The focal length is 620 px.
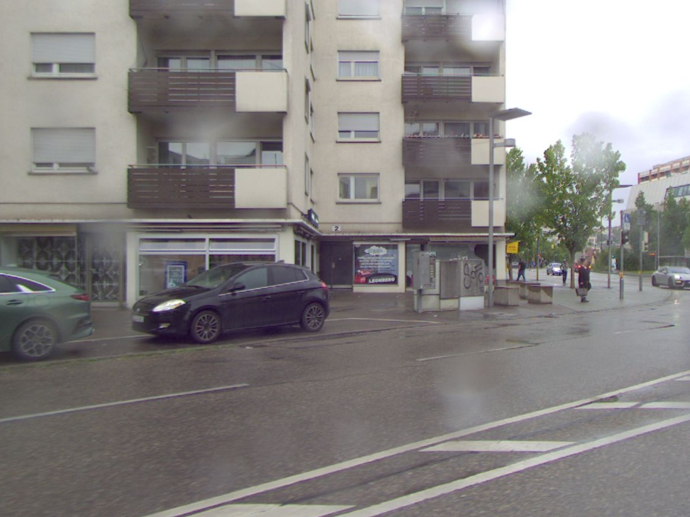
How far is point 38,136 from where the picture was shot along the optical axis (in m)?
19.1

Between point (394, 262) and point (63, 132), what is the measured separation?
15049mm

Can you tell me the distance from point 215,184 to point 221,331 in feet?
23.1

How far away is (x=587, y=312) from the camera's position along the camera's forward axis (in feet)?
57.2

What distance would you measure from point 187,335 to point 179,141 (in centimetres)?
1038

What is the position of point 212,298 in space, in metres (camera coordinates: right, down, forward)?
(-2.48, 0.72, 11.81)

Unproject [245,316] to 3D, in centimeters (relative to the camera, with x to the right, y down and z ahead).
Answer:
(-195, 112, 1231)

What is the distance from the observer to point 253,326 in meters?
13.4

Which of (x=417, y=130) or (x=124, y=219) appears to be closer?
(x=124, y=219)

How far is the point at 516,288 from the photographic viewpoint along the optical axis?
24.1 meters

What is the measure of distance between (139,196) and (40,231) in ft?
12.6

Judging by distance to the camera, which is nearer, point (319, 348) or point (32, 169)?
point (319, 348)

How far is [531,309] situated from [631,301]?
4.87 metres

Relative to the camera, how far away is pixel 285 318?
1299cm

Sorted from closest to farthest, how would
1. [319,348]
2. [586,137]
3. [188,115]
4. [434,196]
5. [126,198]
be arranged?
[319,348] → [126,198] → [188,115] → [434,196] → [586,137]

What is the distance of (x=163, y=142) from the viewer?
68.0 ft

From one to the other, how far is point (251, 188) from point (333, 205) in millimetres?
10615

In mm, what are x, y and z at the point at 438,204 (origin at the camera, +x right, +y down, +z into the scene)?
(4346, -2404, 28392)

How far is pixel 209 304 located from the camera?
39.5 ft

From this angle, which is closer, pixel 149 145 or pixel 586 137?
pixel 149 145

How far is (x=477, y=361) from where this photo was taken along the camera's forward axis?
29.1ft

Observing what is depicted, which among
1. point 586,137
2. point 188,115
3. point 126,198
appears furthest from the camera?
point 586,137

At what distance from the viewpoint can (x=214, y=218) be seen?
19.1 meters
